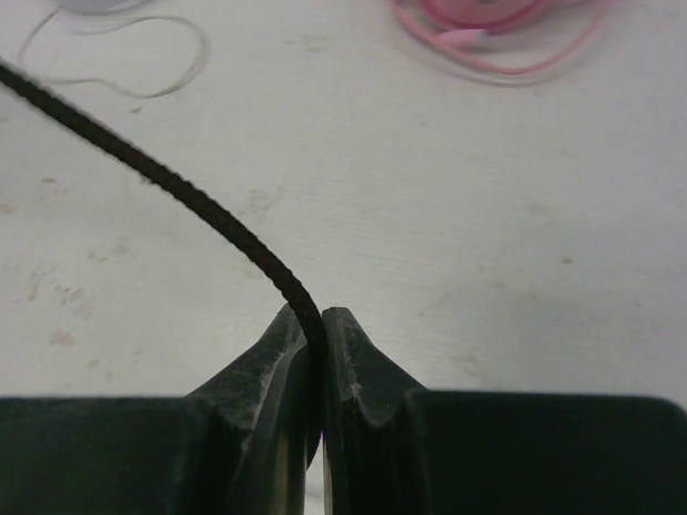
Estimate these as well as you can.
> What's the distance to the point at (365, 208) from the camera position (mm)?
327 millimeters
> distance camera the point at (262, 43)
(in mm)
396 millimeters
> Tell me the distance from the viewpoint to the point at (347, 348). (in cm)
10.2 centimeters
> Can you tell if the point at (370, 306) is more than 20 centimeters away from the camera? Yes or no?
yes
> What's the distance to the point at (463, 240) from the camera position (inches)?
12.1 inches
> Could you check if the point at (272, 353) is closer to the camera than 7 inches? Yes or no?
yes
